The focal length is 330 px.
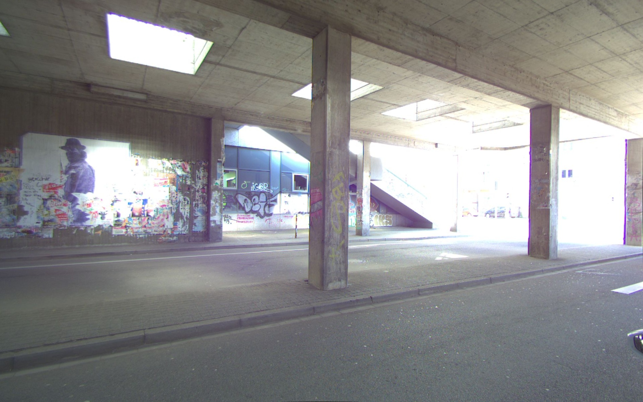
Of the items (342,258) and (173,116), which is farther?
(173,116)

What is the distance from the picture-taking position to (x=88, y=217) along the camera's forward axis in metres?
10.5

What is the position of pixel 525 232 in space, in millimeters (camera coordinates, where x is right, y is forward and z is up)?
(5775, 9452, -815)

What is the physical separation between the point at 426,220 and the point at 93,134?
59.1 feet

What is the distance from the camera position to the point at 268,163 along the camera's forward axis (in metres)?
17.2

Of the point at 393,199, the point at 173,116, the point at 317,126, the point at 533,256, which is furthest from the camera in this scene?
the point at 393,199

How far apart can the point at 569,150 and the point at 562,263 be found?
143 feet

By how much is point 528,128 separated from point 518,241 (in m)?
5.91

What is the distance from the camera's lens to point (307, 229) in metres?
5.55

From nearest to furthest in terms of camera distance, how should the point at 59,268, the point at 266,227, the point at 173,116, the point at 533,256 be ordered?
the point at 59,268
the point at 533,256
the point at 173,116
the point at 266,227

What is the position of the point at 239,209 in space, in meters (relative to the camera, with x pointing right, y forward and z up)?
(-4.21, 16.54, -0.29)

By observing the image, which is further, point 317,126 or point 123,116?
point 123,116

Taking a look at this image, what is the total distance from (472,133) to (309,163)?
13393mm

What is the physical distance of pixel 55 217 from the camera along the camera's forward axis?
32.9ft

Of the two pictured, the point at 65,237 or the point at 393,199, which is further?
the point at 393,199

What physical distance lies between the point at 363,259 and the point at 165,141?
8034mm

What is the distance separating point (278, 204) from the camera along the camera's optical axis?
17.6m

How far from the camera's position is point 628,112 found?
11811mm

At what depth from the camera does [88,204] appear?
10461 millimetres

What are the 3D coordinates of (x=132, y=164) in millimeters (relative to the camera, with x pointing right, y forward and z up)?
(-6424, 11088, 1249)

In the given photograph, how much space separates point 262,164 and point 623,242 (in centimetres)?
1571

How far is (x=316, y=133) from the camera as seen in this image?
539 centimetres

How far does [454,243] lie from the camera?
12.6 meters
